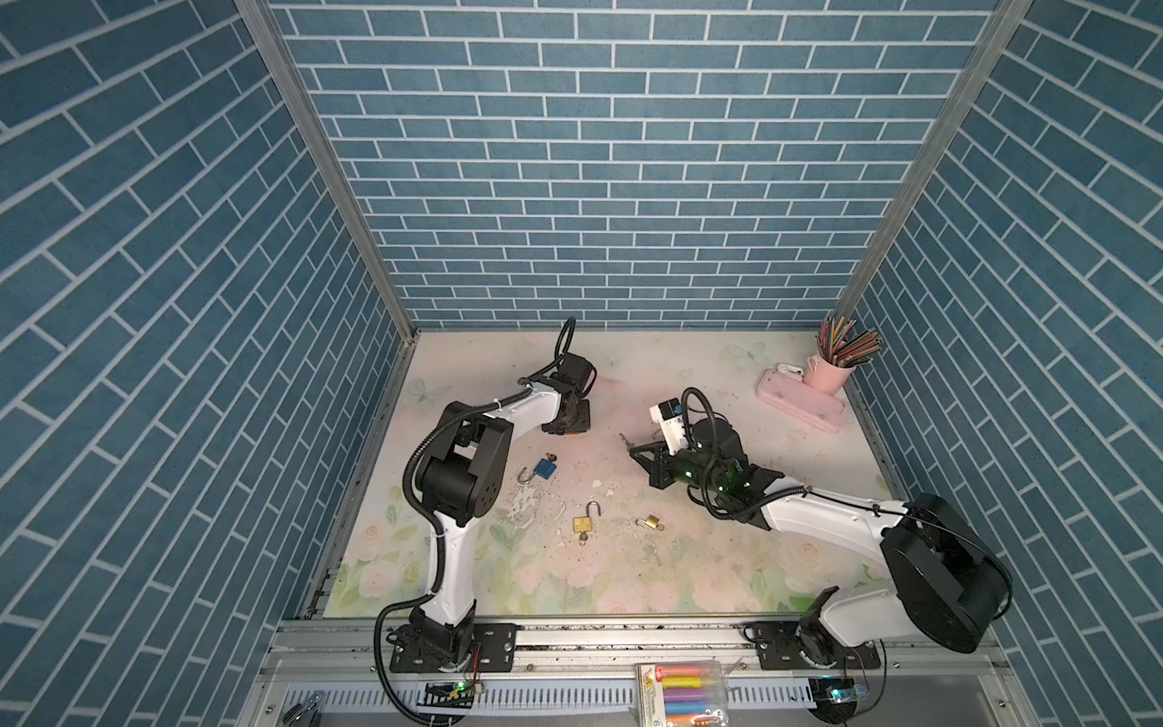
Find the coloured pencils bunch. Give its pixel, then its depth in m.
(838, 340), 1.052 m
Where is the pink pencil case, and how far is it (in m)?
(792, 395), 1.080 m
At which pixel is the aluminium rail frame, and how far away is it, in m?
(559, 674), 0.734 m
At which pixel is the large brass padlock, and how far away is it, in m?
(581, 524), 0.890 m
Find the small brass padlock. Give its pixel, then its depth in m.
(653, 521), 0.892 m
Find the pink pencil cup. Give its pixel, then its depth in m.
(831, 380), 1.059 m
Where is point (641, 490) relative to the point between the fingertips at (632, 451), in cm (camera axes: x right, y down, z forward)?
2.5, 9.9, 9.6
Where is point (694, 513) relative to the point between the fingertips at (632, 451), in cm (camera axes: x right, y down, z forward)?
13.1, 13.7, 6.4
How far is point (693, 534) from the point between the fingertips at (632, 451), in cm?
21.3
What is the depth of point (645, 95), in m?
0.815
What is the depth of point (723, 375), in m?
1.140
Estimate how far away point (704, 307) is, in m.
1.215
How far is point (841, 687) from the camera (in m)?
0.728
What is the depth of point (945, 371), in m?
0.870
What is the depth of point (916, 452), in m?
0.953
